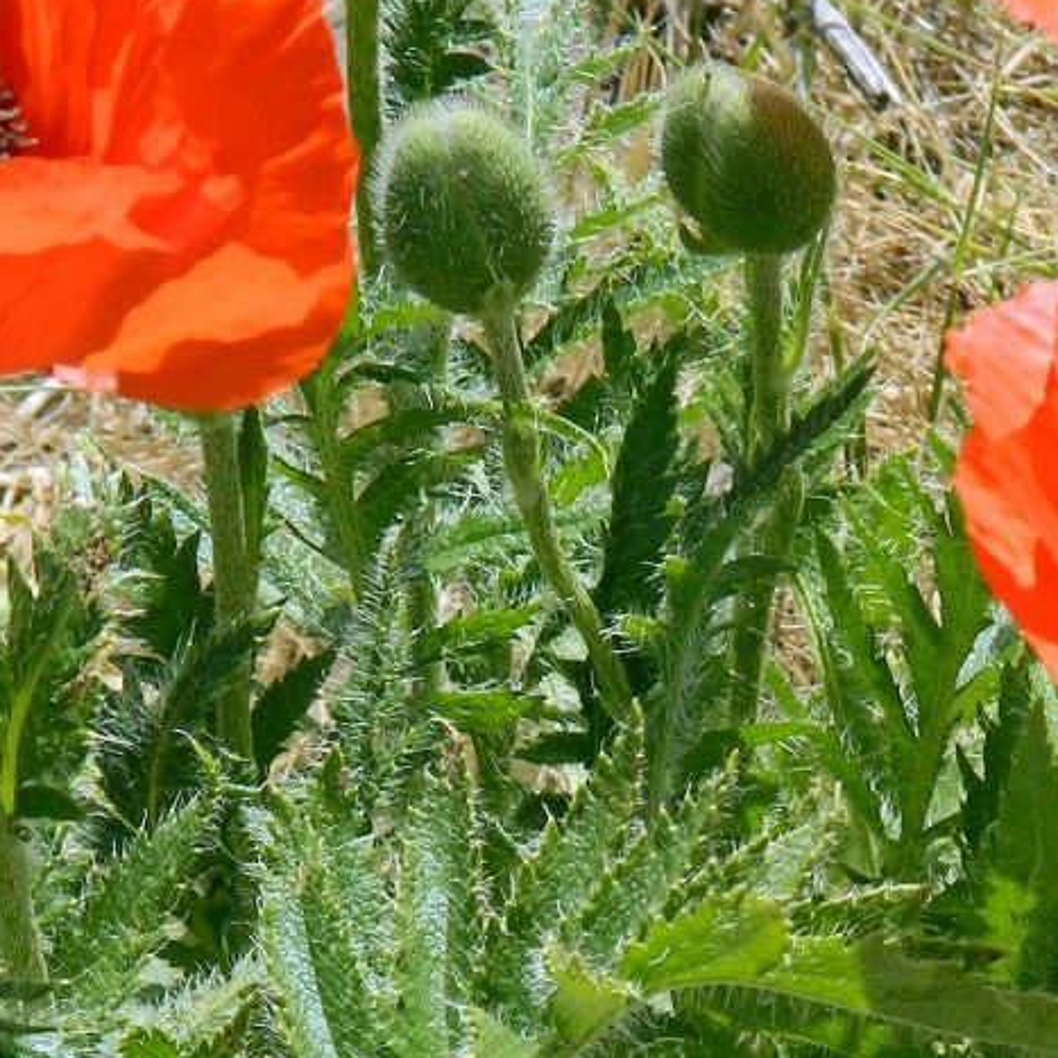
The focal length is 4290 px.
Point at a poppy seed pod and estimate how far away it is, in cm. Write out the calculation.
Location: (465, 205)
Endpoints: (438, 103), (483, 304)
Apparent size = √((483 - 438)² + (304 - 103)²) = 206 px
Actual size ≈ 3.0 cm
Distance from the camera = focal length · actual size / apparent size = 4290 · 3.0 / 206 = 62.5 cm
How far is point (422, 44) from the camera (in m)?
0.707
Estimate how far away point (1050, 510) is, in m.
0.504
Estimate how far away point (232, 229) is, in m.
0.524
